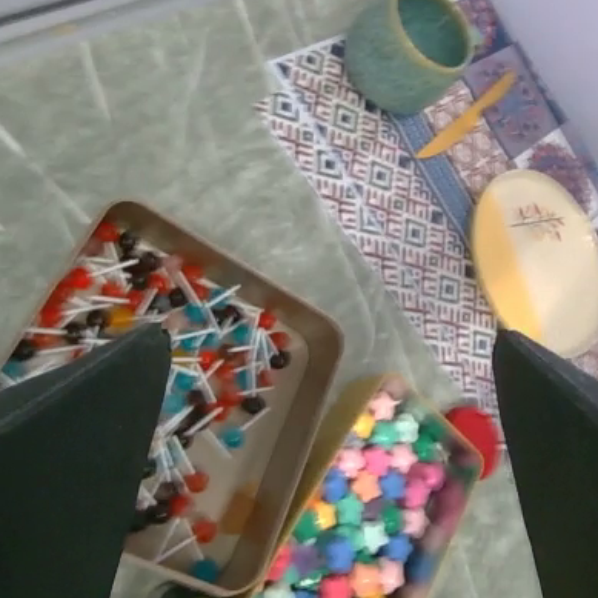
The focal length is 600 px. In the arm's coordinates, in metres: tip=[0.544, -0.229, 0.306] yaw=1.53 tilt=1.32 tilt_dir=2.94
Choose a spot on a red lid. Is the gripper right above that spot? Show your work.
Red lid: at (471, 420)
Where the gripper would land: (102, 441)
Error right in the image: about 0.298 m
Error up in the image: about 0.039 m
Image right, in the arm's axes = (cos(yaw), sin(yaw)) = (cos(1.53), sin(1.53)) = (0.041, 0.999)
Image up, in the arm's axes = (-sin(yaw), cos(yaw)) = (-0.999, 0.041)
Move = error right * image right + error up * image up = 0.298 * (0.041, 0.999) + 0.039 * (-0.999, 0.041) = (-0.027, 0.299) m
New position = tip + move = (0.544, -0.229) + (-0.027, 0.299) = (0.517, 0.070) m
Distance to move = sqrt((-0.027)^2 + 0.299^2) = 0.300 m
Lined up (within 0.02 m)? 0.300 >= 0.02, so no
